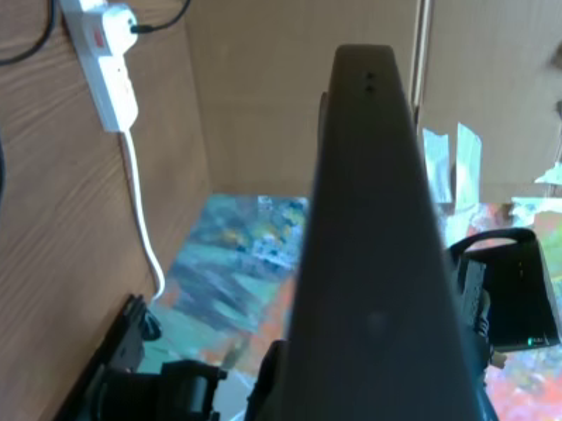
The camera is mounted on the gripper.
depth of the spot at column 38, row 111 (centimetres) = 49
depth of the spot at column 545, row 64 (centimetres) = 79
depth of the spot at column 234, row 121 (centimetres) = 96
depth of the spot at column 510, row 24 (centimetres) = 77
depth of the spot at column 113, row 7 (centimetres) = 52
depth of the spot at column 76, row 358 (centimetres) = 56
